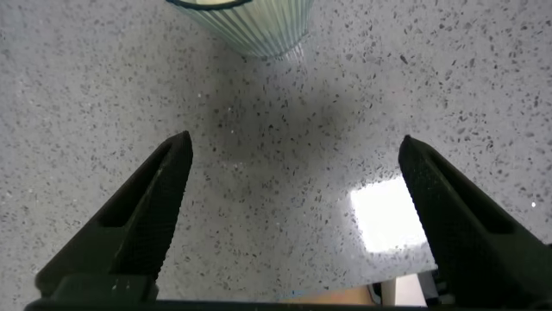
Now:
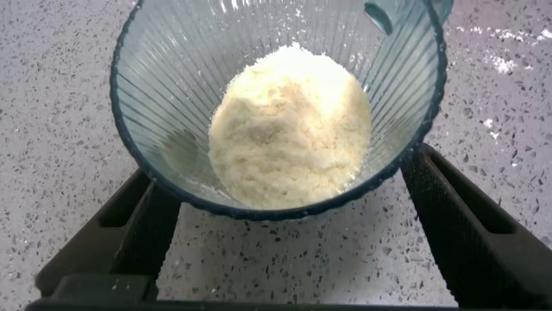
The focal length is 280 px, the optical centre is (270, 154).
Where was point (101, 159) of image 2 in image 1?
[119, 31]
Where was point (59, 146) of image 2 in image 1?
[81, 28]
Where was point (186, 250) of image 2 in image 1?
[204, 86]
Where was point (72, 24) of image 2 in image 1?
out of view
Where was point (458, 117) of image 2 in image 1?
out of view
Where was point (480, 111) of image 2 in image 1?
out of view
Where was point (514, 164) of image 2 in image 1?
out of view
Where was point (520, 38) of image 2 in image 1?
out of view
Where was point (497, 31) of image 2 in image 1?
out of view
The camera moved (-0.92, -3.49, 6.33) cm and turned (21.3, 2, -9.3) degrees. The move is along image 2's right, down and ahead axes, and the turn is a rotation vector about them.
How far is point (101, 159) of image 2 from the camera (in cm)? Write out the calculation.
In image 1: (119, 31)
Lens distortion: small
With the camera's turn undone = (119, 31) rotated by (-21.3, -2, 9.3) degrees = (134, 120)
Shift in y = 120 - 159 = -39 px
Pixels from centre = 120 - 154 = -34 px
Depth = (focal length * move down - pixels from centre * move ahead) / shift = (280 * (-3.49) - (-34) * 6.33) / (-39) = (-977.2 - (-215.22)) / (-39) = -761.98 / (-39) = 19.5 cm
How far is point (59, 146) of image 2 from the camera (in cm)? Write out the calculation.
In image 1: (81, 28)
Lens distortion: small
With the camera's turn undone = (81, 28) rotated by (-21.3, -2, 9.3) degrees = (100, 112)
Shift in x = 100 - 59 = 41 px
Pixels from centre = 100 - 270 = -170 px
Depth = (focal length * move right - pixels from centre * move ahead) / shift = (280 * (-0.92) - (-170) * 6.33) / 41 = (-257.6 - (-1076.1)) / 41 = 818.5 / 41 = 20.0 cm
